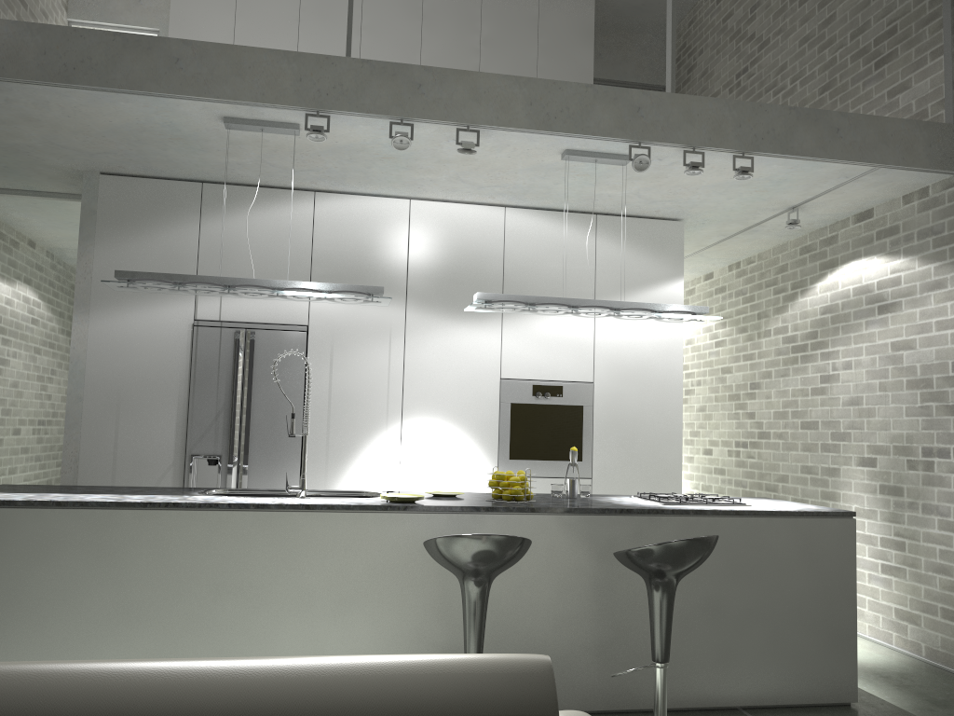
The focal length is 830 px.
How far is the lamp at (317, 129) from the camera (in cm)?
437.0
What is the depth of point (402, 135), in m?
4.385
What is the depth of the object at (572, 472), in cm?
464.9
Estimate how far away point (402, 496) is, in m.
4.056
